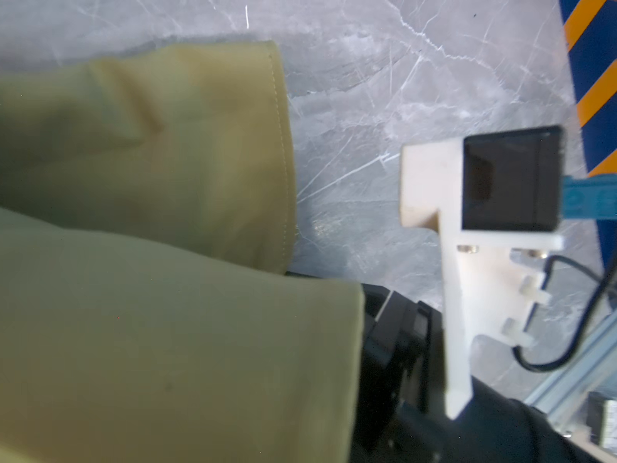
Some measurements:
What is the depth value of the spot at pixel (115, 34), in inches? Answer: The camera is 5.0 in from the spot at pixel (115, 34).
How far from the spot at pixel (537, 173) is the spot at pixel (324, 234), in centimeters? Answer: About 12.1 cm apart.
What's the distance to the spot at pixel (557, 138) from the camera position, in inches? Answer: The camera is 3.3 in from the spot at pixel (557, 138).
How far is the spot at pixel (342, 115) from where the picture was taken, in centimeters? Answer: It's about 18.5 cm away.
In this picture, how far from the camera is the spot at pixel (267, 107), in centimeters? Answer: Its depth is about 15.1 cm.
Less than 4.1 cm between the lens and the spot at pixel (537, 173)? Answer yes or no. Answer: no
